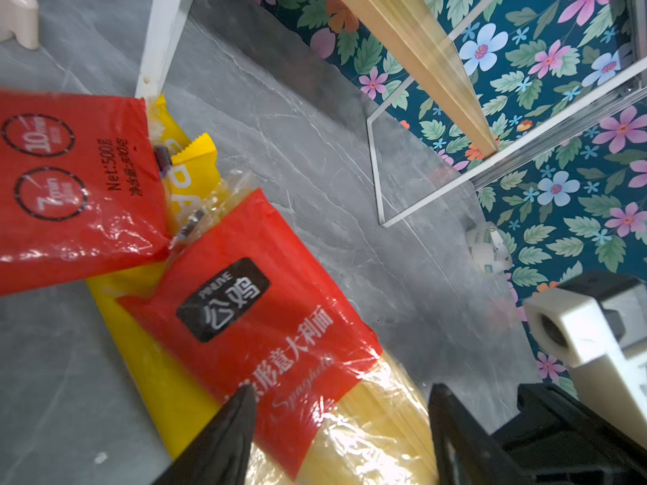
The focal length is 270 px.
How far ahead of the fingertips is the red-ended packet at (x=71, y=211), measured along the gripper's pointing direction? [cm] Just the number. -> 4.7
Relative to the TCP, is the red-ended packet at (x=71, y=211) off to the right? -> no
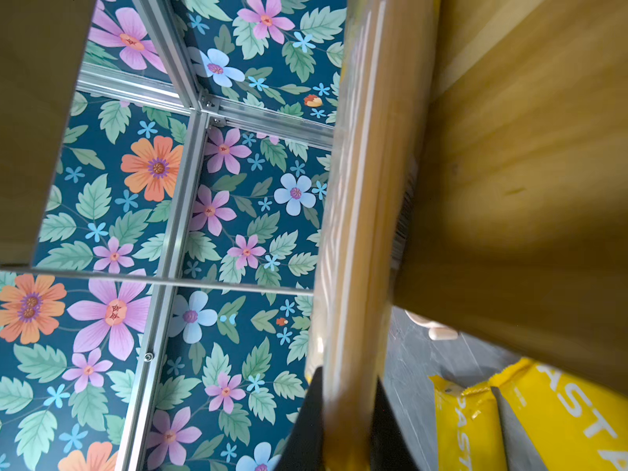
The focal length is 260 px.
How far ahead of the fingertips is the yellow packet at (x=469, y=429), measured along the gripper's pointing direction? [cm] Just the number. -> 7.1
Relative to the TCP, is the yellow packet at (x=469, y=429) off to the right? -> yes
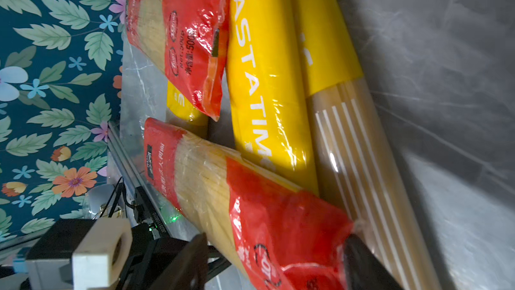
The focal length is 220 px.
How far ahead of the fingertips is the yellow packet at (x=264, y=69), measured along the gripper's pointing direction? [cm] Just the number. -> 6.6
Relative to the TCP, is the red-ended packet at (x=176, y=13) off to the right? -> no
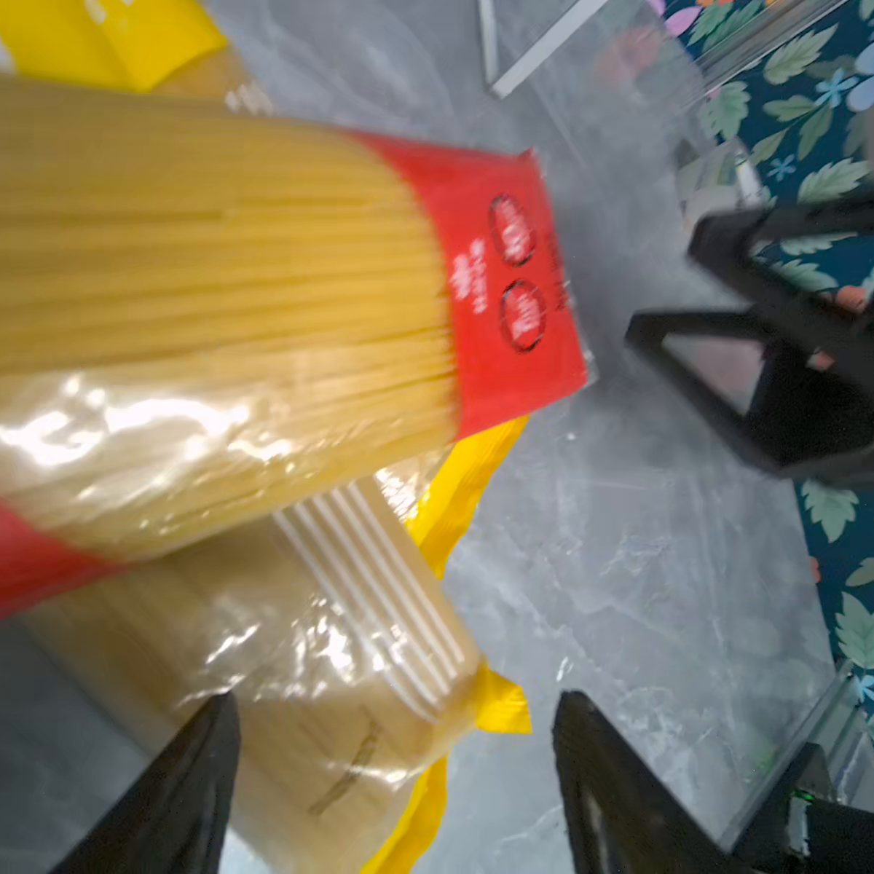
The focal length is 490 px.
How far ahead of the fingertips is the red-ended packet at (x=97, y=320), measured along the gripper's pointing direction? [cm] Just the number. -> 1.9
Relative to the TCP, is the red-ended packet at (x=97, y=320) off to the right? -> no
